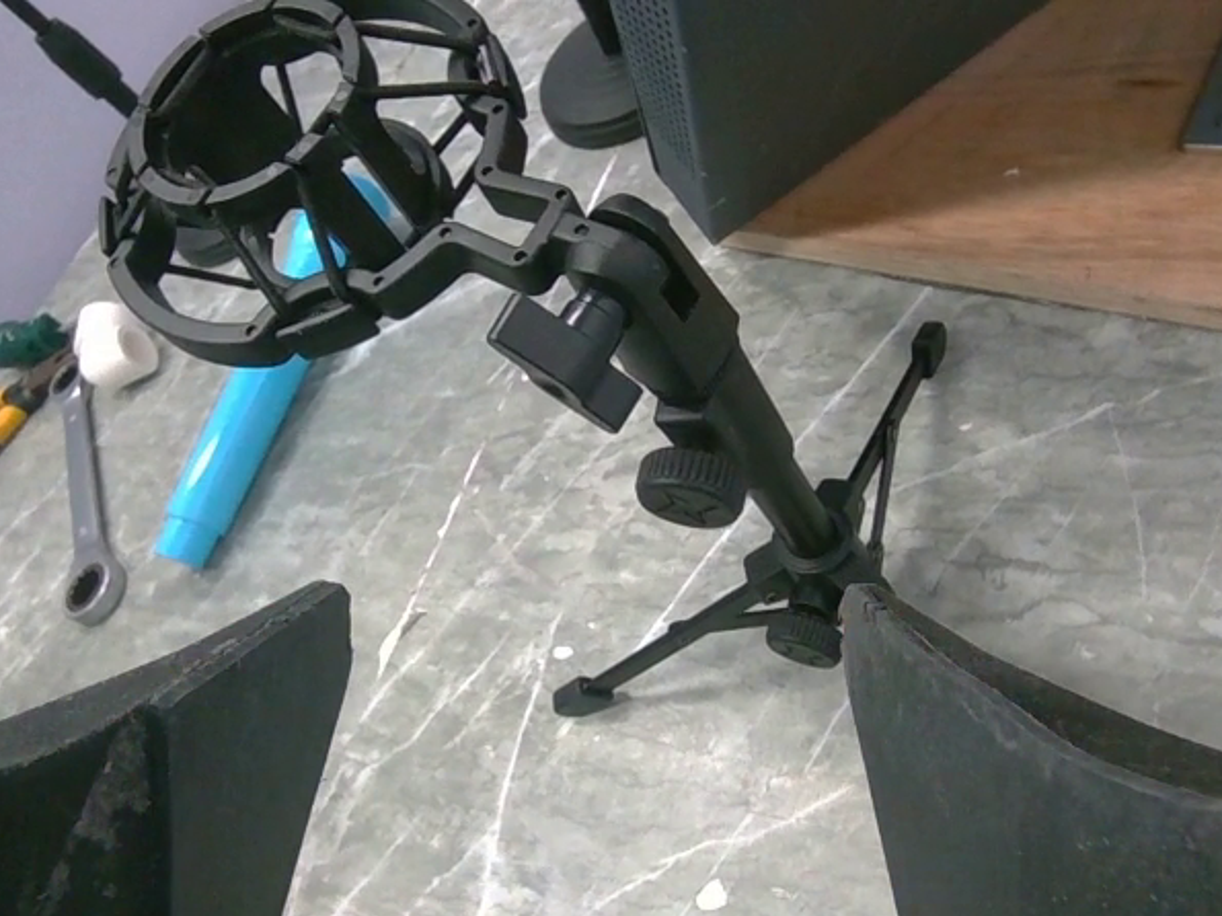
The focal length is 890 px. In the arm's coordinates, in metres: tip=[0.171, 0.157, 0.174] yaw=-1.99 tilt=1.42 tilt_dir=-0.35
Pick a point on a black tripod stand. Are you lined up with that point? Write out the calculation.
Black tripod stand: at (670, 337)
Going straight down, the gripper lands at: (842, 792)
Offset right in the picture ≈ 0.020 m (measured parallel to the ground, though from here the point appears left of the landing spot)
Offset up in the picture ≈ 0.041 m
Picture right, in the arm's axes = (cos(yaw), sin(yaw)) = (cos(-1.99), sin(-1.99)) = (-0.407, -0.913)
Picture up, in the arm's axes = (-sin(yaw), cos(yaw)) = (0.913, -0.407)
Move = offset right × picture right + offset up × picture up = 0.020 × (-0.407, -0.913) + 0.041 × (0.913, -0.407) = (0.029, -0.035) m
New position = tip + move = (0.171, 0.157) + (0.029, -0.035) = (0.200, 0.122) m
Length of the move = √(0.029² + (-0.035)²) = 0.045 m
Lined up (within 0.02 m)? 0.045 ≥ 0.02, so no
